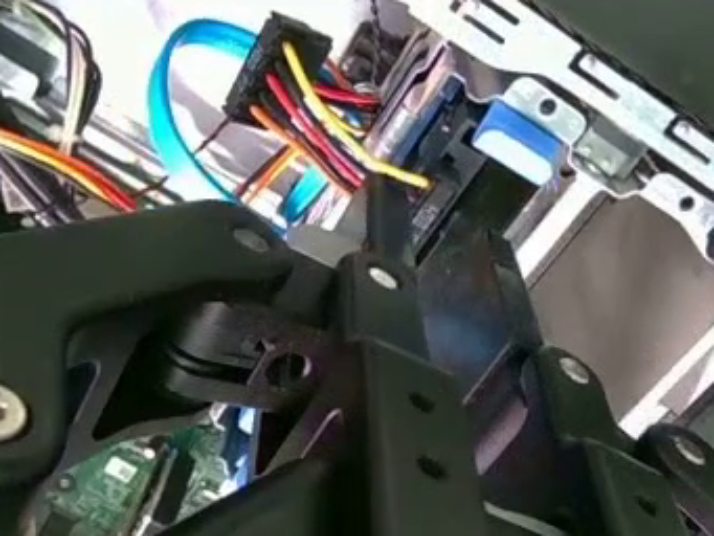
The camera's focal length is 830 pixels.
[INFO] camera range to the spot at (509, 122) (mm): 164
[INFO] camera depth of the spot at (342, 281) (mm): 117
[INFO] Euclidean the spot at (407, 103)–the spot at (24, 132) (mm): 121
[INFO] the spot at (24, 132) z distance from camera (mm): 246
